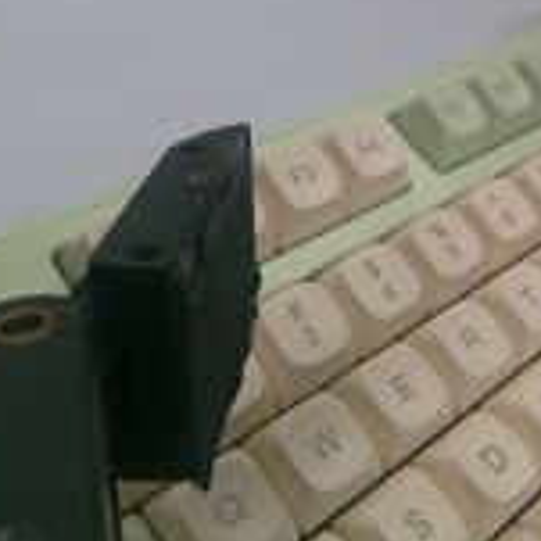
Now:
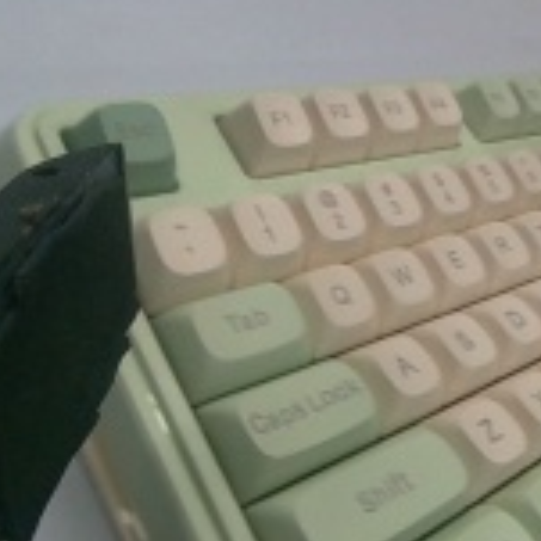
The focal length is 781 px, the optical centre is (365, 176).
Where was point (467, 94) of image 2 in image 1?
[413, 113]
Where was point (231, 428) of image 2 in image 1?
out of view
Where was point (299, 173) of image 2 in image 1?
hidden
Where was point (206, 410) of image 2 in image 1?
out of view
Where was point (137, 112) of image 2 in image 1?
out of view
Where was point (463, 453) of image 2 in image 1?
out of view
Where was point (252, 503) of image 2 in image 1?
out of view
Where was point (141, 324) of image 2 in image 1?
out of view
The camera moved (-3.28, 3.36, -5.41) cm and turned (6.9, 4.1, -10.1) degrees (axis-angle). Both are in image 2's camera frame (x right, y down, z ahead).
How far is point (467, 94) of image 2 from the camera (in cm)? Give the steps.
In image 1: (413, 113)
Lens distortion: small
Corrected for the turn = (413, 113) rotated by (-6.9, -4.1, 10.1) degrees = (359, 211)
Disparity in y = 211 - 94 = 117 px
Pixels from centre = 211 - 176 = 35 px
Depth = (focal length * move down - pixels from centre * move ahead) / disparity = (781 * 3.36 - 35 * (-5.41)) / 117 = (2624.16 - (-189.35)) / 117 = 2813.51 / 117 = 24.0 cm
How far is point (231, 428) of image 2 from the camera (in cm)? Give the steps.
In image 1: out of view, so can't triangulate
Depth ≈ 13.1 cm
